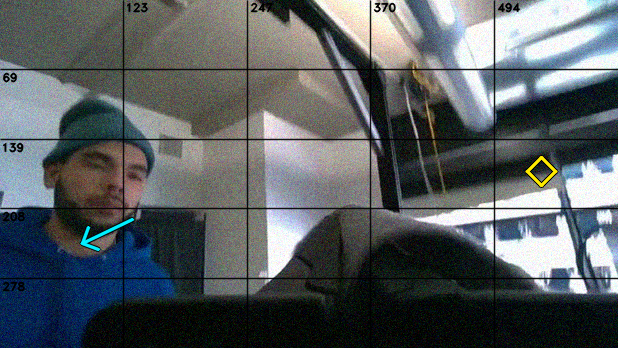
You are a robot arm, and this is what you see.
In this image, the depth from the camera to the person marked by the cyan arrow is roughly 0.60m.
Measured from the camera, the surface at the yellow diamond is 3.01m away.
